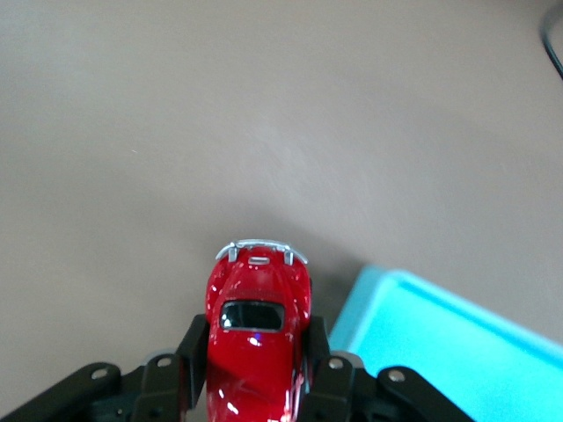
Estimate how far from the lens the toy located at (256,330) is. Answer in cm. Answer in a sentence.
The toy located at (256,330) appears at a camera distance of 13.0 centimeters.
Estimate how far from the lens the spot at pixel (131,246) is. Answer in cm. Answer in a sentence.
The spot at pixel (131,246) appears at a camera distance of 31.7 centimeters.
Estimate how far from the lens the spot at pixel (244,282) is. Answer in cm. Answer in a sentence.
The spot at pixel (244,282) appears at a camera distance of 14.0 centimeters.
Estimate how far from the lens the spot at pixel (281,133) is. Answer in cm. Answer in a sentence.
The spot at pixel (281,133) appears at a camera distance of 30.9 centimeters.
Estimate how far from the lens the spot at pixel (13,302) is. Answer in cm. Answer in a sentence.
The spot at pixel (13,302) appears at a camera distance of 32.4 centimeters.
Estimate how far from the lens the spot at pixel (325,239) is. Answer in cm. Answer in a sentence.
The spot at pixel (325,239) appears at a camera distance of 30.6 centimeters.
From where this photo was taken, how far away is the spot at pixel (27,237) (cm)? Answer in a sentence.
The camera sees the spot at pixel (27,237) at a depth of 32.4 centimeters.
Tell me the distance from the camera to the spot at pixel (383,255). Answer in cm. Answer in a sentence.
The camera depth at the spot at pixel (383,255) is 30.3 centimeters.
